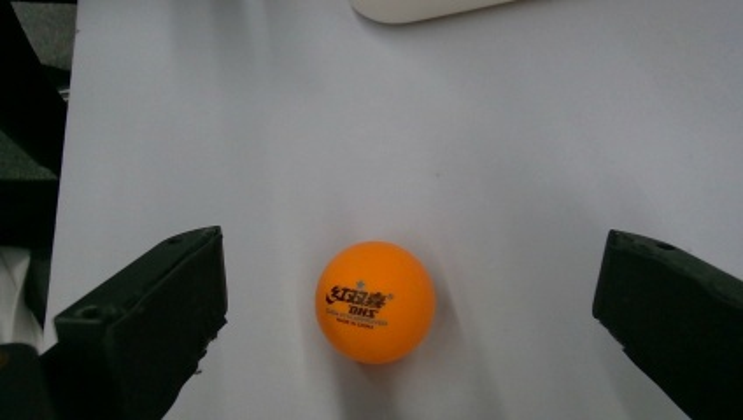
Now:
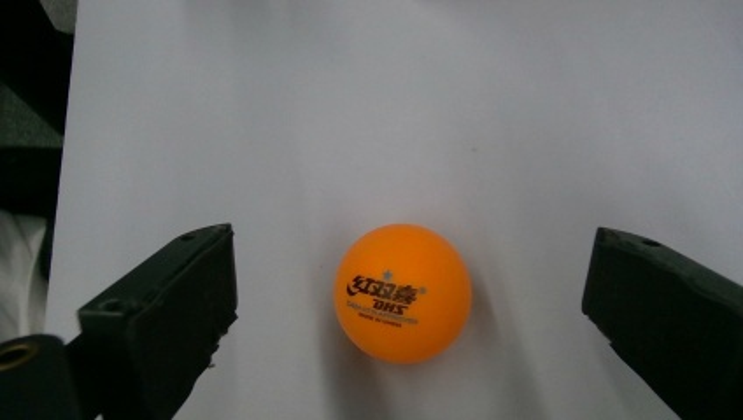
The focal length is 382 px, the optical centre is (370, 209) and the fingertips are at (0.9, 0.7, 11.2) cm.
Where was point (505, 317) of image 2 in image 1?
[468, 321]
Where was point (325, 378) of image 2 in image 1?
[307, 381]
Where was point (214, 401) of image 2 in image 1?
[202, 408]
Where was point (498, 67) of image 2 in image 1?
[460, 103]
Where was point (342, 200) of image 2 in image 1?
[320, 221]
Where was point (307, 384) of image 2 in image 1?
[290, 386]
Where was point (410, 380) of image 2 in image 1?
[383, 378]
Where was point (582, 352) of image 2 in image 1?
[540, 352]
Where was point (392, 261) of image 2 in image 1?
[365, 273]
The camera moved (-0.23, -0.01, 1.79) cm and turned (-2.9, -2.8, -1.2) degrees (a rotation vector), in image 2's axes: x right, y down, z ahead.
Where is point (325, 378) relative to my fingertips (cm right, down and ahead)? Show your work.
Same point in image 1: (307, 381)
Lens distortion: small
Without the rotation = (307, 381) rotated by (2.9, 2.8, 1.2) degrees = (324, 356)
Parallax in y = 356 − 378 = -22 px
Pixels from centre = 356 − 209 = 147 px
Depth = (focal length × move down − pixels from centre × move ahead) / parallax = (382 × (-0.01) − 147 × 1.79) / (-22) = (-3.82 − 263.13) / (-22) = -266.95 / (-22) = 12.1 cm
Right of the camera = (x − centre x) × depth / focal length = (325 − 370) × 12.1 / 382 = -1.4 cm
Down from the camera = (y − centre y) × depth / focal length = (378 − 209) × 12.1 / 382 = 5.4 cm
Offset = (right, down, depth) − fingertips = (-1.4, 5.4, 12.1) − (0.9, 0.7, 11.2) = (-2.3, 4.7, 0.9) cm
Would the fingertips close on that exact spot? no
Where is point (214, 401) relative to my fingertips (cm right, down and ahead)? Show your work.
Same point in image 1: (202, 408)
Lens distortion: small
Without the rotation = (202, 408) rotated by (2.9, 2.8, 1.2) degrees = (224, 377)
Parallax in y = 377 − 401 = -24 px
Pixels from centre = 377 − 209 = 168 px
Depth = (focal length × move down − pixels from centre × move ahead) / parallax = (382 × (-0.01) − 168 × 1.79) / (-24) = (-3.82 − 300.72) / (-24) = -304.54 / (-24) = 12.7 cm
Right of the camera = (x − centre x) × depth / focal length = (214 − 370) × 12.7 / 382 = -5.2 cm
Down from the camera = (y − centre y) × depth / focal length = (401 − 209) × 12.7 / 382 = 6.4 cm
Offset = (right, down, depth) − fingertips = (-5.2, 6.4, 12.7) − (0.9, 0.7, 11.2) = (-6.1, 5.7, 1.5) cm
Would the fingertips close on that exact spot? no
